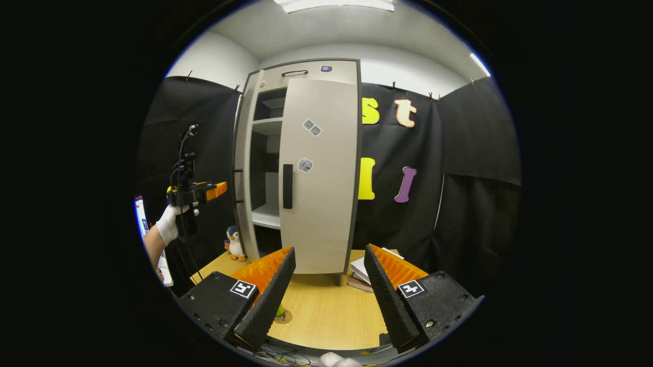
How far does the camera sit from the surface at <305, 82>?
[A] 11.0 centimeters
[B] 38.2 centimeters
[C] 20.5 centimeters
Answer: [B]
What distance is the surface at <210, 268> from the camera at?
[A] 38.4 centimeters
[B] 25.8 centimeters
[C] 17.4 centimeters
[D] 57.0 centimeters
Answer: [D]
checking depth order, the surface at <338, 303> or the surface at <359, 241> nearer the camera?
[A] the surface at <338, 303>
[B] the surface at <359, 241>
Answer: [A]
